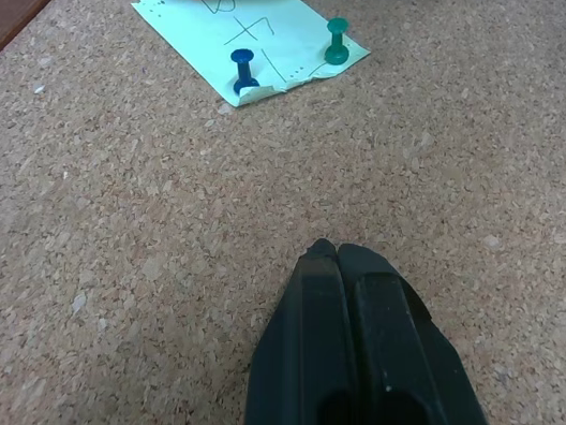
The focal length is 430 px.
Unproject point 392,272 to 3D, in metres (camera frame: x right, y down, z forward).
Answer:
(0.022, 0.012, 0.082)

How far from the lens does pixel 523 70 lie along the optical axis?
0.14 metres

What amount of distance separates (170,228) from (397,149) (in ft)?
0.22

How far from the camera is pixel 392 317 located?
6.5 cm

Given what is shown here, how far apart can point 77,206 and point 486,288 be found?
0.11 m

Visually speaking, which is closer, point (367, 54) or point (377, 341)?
point (377, 341)

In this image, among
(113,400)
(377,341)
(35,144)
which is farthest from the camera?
(35,144)

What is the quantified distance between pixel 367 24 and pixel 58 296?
5.21 inches

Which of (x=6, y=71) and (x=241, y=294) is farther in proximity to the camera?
(x=6, y=71)

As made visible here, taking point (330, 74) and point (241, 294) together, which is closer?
point (241, 294)

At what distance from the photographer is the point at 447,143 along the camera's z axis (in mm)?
125

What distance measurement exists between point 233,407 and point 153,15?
0.438ft

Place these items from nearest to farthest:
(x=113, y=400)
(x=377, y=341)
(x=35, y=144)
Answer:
(x=377, y=341) < (x=113, y=400) < (x=35, y=144)

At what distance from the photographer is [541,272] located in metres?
0.10

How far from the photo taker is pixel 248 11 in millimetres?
155

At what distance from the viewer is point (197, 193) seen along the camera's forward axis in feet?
0.38

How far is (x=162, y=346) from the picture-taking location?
0.10 metres

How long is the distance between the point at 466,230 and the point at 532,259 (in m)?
0.02

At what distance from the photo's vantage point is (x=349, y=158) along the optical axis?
0.401 feet

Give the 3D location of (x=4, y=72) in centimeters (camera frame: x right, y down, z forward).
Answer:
(-8.9, -4.5, 13.9)

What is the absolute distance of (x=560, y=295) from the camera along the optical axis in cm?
10.1

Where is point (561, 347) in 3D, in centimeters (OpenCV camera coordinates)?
(6.6, 3.2, 9.5)

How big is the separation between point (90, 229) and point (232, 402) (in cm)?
5.7
